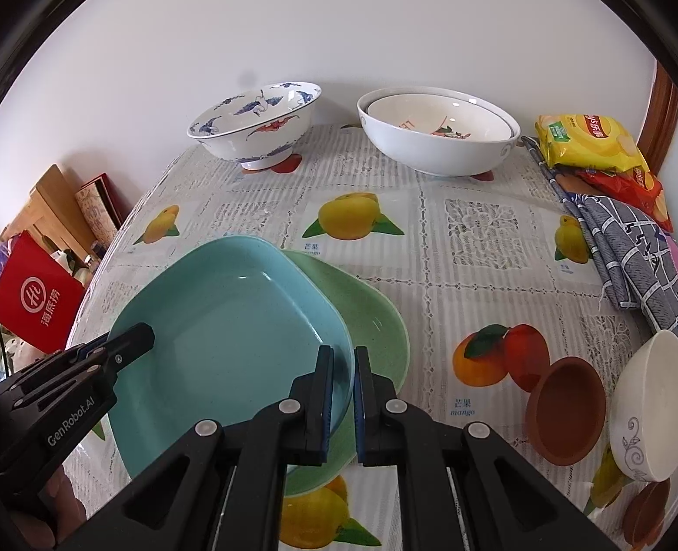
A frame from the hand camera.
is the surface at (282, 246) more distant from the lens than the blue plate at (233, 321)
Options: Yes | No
Yes
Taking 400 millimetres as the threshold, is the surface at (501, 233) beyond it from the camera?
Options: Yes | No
No
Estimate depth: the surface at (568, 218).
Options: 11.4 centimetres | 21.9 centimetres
21.9 centimetres
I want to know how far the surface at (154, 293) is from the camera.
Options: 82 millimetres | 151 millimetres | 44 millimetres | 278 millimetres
151 millimetres
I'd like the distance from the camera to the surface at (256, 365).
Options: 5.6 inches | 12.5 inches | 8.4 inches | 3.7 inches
5.6 inches
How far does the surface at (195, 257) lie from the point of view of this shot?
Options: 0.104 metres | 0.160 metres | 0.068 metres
0.160 metres
